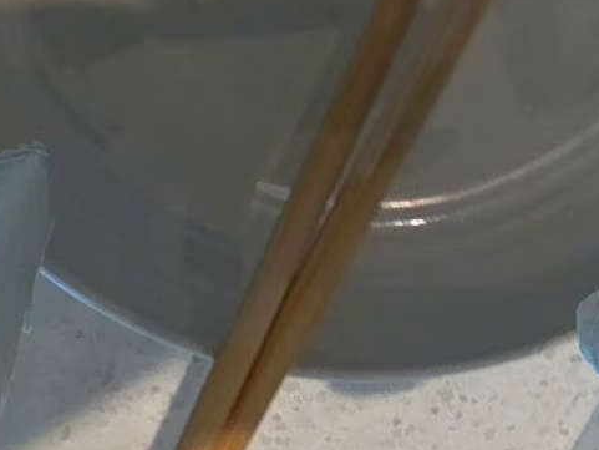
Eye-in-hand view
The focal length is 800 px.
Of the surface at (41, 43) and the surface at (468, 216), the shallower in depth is the surface at (41, 43).
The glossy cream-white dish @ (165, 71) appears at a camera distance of fifteen centimetres.
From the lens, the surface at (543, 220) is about seventeen centimetres away.
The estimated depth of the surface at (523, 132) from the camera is seventeen centimetres.
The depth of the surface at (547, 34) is sixteen centimetres.
